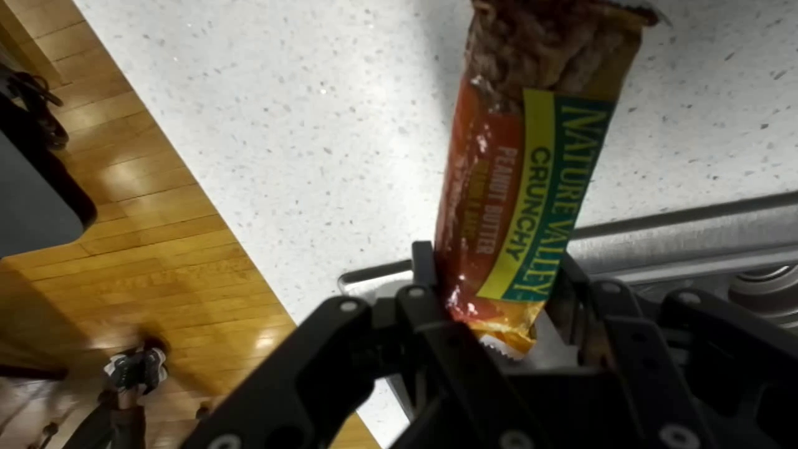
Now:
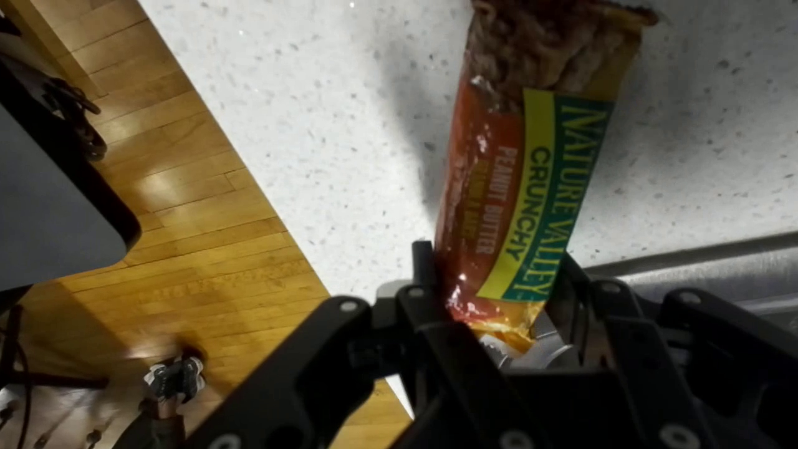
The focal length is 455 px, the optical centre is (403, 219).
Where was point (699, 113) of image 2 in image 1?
hidden
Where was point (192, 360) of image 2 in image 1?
[154, 351]
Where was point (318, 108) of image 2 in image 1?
[236, 116]
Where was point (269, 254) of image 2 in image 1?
[233, 246]
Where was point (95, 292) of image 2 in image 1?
[54, 281]
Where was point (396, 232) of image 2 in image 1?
[305, 216]
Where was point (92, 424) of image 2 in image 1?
[49, 416]
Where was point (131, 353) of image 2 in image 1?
[91, 343]
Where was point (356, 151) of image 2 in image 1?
[268, 151]
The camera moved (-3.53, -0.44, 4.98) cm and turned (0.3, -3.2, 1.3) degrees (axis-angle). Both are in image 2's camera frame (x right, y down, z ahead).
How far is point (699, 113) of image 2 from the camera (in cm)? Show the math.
Match in image 1: hidden, so can't triangulate
Estimated depth ≈ 14.7 cm
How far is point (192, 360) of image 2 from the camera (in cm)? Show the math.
Match in image 1: (154, 351)
Lens distortion: small
With the camera's turn undone = (154, 351) rotated by (-0.3, 3.2, -1.3) degrees = (189, 355)
Parallax in y = 355 - 360 = -5 px, too small to triangulate
Estimated depth ≈ 188.4 cm
